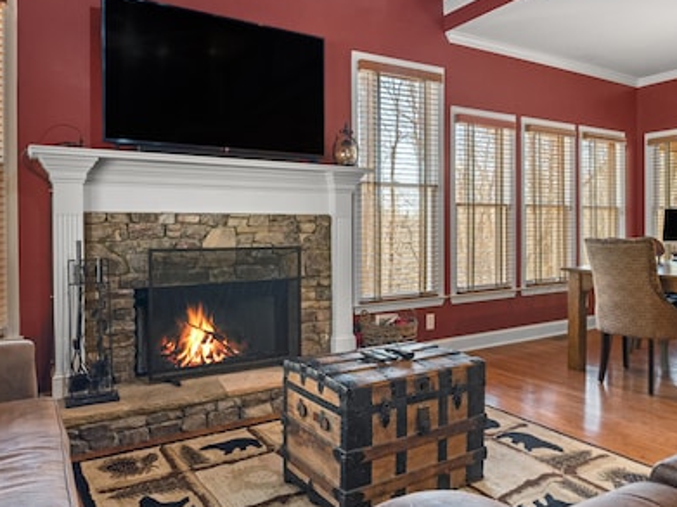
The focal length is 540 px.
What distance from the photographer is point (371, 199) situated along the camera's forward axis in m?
4.28

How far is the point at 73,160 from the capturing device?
2821mm

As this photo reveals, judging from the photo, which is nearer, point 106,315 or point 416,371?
point 416,371

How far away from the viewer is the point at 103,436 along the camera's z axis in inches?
103

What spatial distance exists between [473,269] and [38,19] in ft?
12.3

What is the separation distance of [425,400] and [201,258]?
5.99 feet

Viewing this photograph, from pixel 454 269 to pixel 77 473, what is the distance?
11.0 feet

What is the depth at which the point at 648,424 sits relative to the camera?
3.04 meters

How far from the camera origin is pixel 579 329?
13.5 ft

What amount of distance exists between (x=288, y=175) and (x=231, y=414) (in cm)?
158

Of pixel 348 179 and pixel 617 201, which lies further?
pixel 617 201

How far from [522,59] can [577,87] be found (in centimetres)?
86

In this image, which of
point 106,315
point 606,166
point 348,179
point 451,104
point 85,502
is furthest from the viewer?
point 606,166

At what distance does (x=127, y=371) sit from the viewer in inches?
123

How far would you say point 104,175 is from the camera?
9.94 feet

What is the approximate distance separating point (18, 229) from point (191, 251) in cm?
96

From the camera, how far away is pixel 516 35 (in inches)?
191

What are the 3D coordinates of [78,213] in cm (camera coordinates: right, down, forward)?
(-143, -22, 292)

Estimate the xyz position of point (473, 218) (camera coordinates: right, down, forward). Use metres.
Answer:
(1.19, -0.30, 4.88)

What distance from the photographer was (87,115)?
314 centimetres

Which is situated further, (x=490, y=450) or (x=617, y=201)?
(x=617, y=201)

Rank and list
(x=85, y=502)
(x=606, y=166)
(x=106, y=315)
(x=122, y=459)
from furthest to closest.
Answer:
(x=606, y=166) > (x=106, y=315) > (x=122, y=459) > (x=85, y=502)

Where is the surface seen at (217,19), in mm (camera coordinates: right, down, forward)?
(-770, -1471, 3404)
